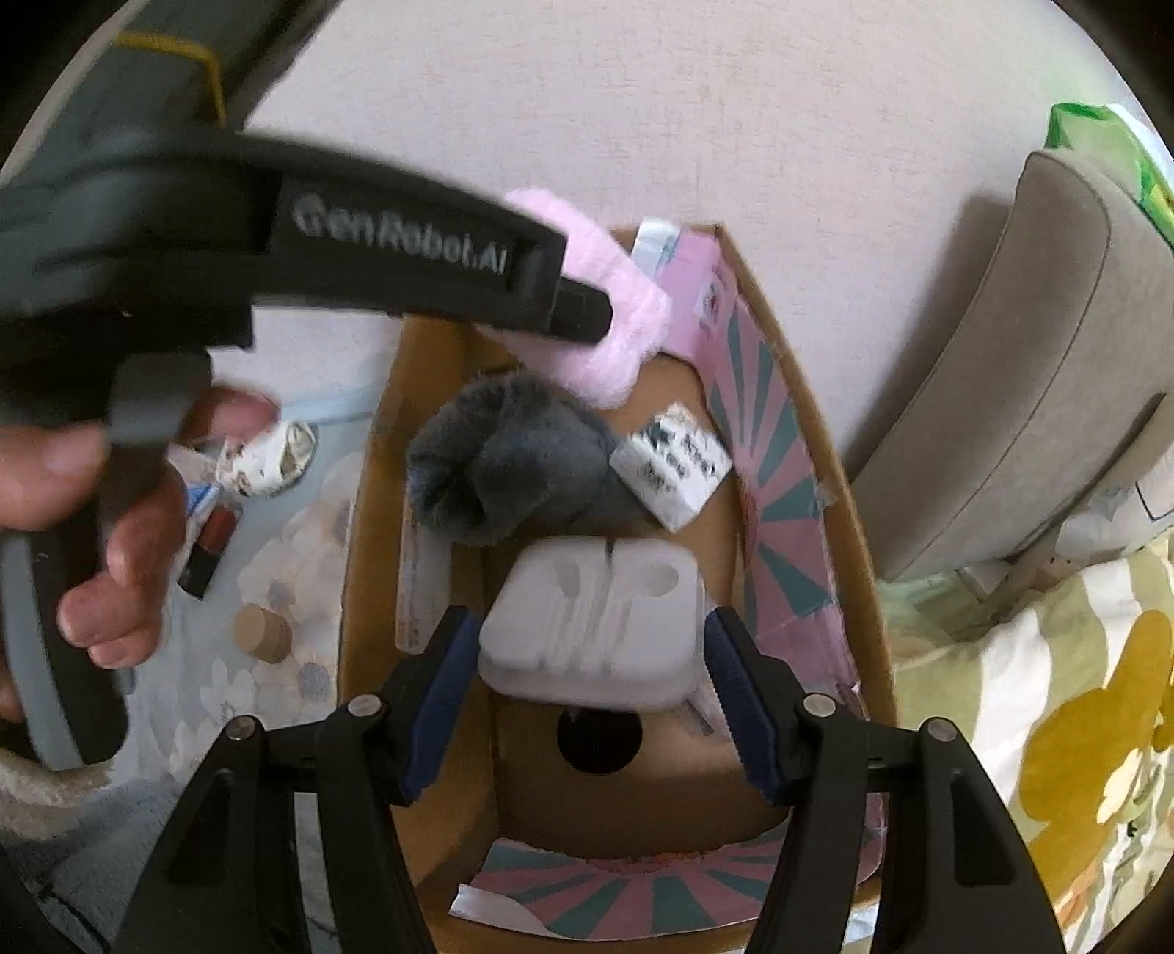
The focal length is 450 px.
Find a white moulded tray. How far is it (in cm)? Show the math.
Position in the image: (587, 616)
Endpoints: (485, 621), (702, 626)
Size in pixels = √((702 - 485)² + (626 - 621)²) = 217 px
True size ≈ 5.6 cm
Depth = focal length × true size / size in pixels = 450 × 5.6 / 217 = 11.6 cm
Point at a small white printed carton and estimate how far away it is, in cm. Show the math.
Position in the image: (672, 461)
Endpoints: (642, 427), (706, 503)
Size in pixels = √((706 - 642)² + (503 - 427)²) = 99 px
True size ≈ 4.4 cm
Depth = focal length × true size / size in pixels = 450 × 4.4 / 99 = 20.0 cm
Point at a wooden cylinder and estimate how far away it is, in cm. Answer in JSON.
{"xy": [263, 632], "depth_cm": 19.9}
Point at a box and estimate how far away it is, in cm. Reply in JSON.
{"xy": [843, 514], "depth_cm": 12.2}
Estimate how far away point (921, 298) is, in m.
0.24
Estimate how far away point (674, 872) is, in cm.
12.1
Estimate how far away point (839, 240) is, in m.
0.21
